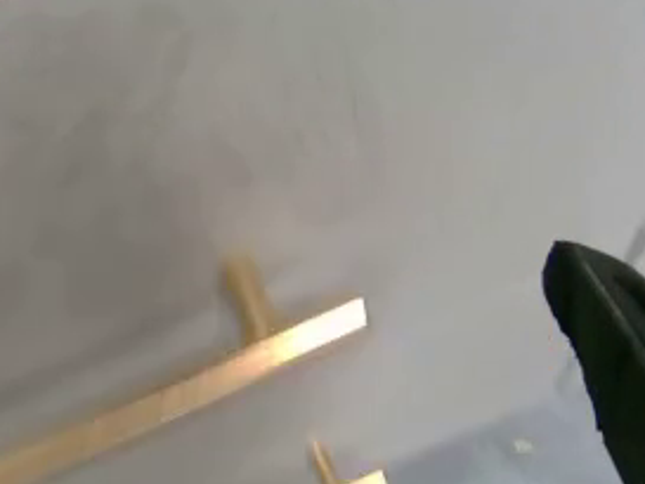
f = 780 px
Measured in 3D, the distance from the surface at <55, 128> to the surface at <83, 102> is 9 mm.
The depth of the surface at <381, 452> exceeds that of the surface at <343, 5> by 343 mm.
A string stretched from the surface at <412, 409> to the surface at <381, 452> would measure 62 mm.
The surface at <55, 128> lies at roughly 171 mm from the camera.
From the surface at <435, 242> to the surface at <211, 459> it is 178 mm.
